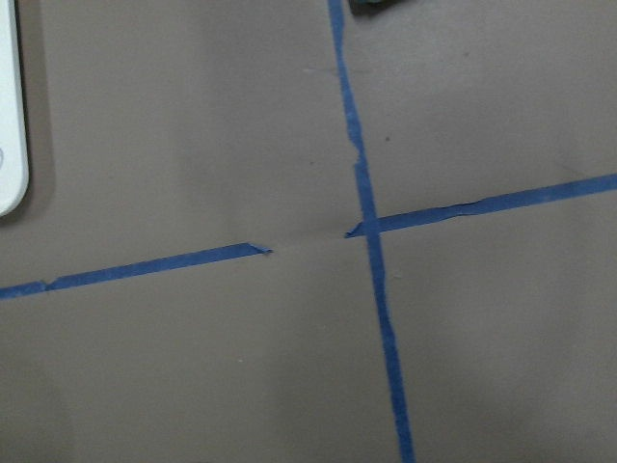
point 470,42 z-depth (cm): 29
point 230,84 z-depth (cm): 33
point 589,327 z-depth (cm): 28
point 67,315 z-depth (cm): 36
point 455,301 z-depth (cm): 30
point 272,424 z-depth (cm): 32
